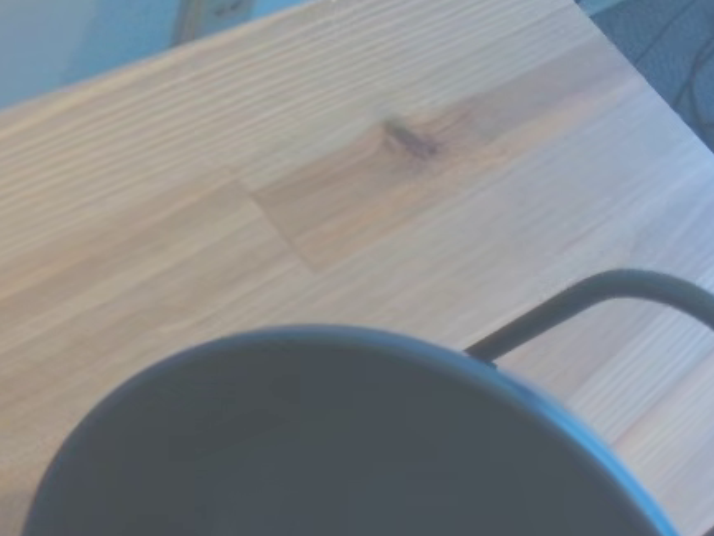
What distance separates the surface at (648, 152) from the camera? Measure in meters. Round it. About 0.38 m
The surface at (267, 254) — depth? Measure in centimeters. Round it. About 30 cm
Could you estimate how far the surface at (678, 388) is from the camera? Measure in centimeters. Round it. About 32 cm
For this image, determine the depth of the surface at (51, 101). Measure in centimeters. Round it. About 30 cm
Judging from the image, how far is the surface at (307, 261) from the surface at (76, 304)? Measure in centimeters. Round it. About 7 cm
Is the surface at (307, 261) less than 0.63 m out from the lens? Yes
